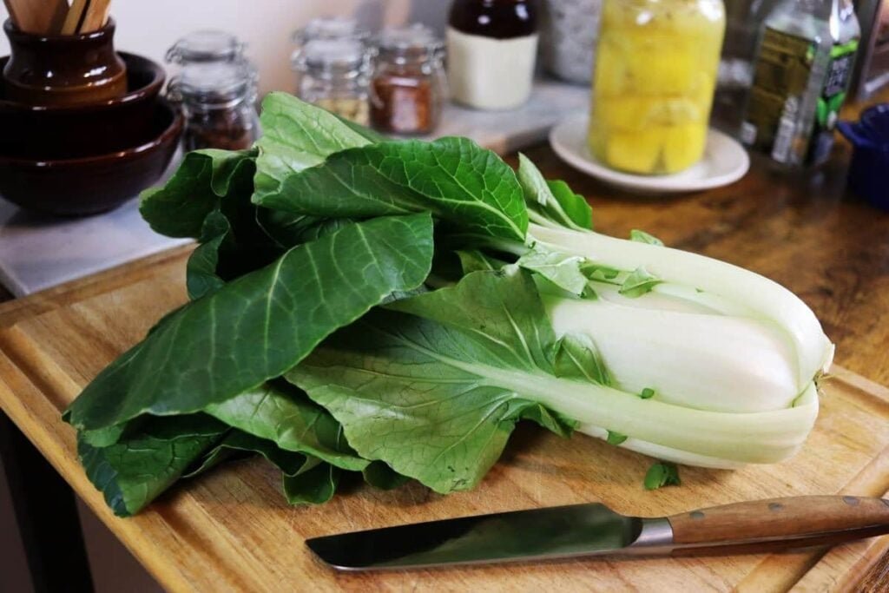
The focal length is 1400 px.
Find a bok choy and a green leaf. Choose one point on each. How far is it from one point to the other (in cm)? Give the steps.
Bok choy: pixel (428, 323), depth ≈ 72.8 cm
Green leaf: pixel (260, 324), depth ≈ 66.3 cm
Gap in the image plane ≈ 7.9 cm
Depth gap = 72.8 - 66.3 = 6.5 cm
Distance = √(gap in the image plane² + depth gap²) = √(7.9² + 6.5²) = 10.2 cm
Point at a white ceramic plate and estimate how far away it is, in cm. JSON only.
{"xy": [690, 180], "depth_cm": 102.4}
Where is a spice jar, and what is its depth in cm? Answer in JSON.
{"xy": [407, 81], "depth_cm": 106.5}
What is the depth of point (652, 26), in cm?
96.6
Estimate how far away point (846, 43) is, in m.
1.033
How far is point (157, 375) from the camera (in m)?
0.665
